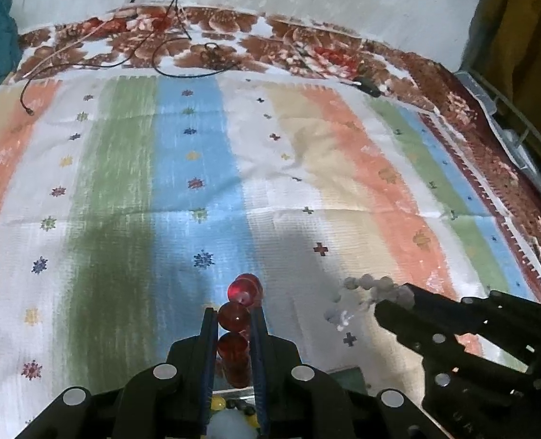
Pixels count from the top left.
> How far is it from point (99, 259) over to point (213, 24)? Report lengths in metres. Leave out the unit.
0.776
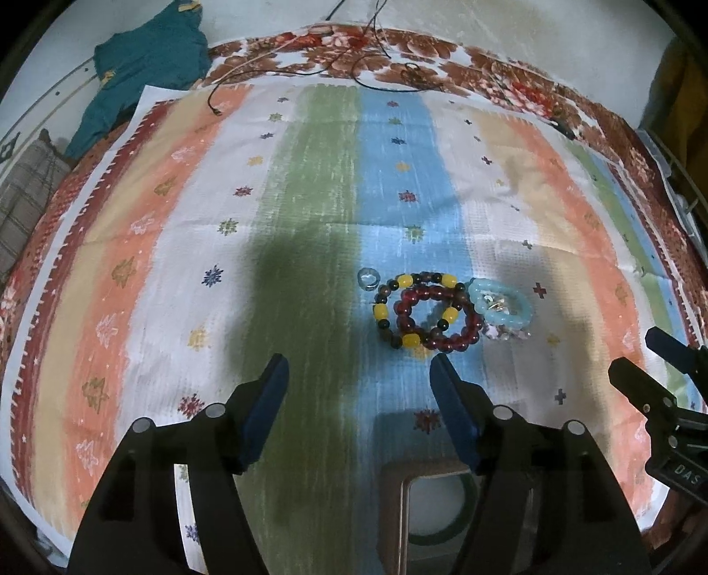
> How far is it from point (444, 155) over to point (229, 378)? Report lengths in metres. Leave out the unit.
0.379
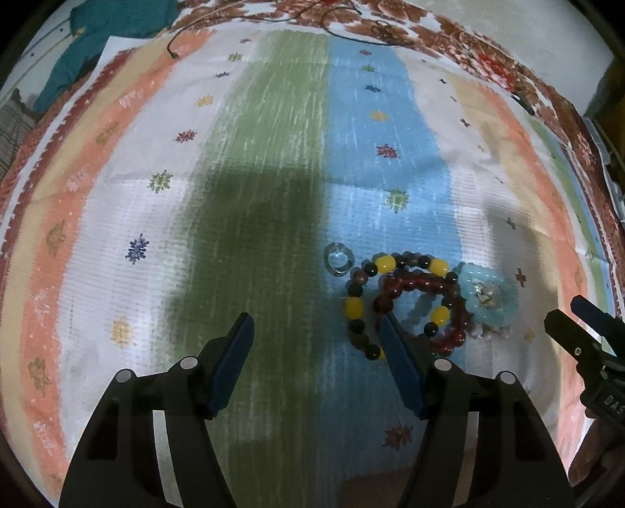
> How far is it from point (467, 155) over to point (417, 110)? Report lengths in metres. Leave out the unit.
0.083
